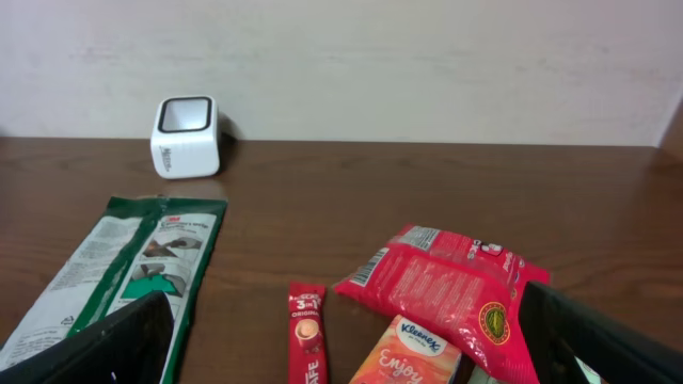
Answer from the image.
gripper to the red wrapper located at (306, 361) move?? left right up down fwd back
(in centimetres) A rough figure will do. 2 left, 14 down and 10 forward
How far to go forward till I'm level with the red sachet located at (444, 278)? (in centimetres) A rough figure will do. 15
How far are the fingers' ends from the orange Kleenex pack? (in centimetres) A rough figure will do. 16
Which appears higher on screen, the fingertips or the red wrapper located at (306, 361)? the fingertips
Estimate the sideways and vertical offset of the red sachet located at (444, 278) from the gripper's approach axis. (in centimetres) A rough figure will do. 8 right and 11 down
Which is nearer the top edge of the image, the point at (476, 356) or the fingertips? the fingertips
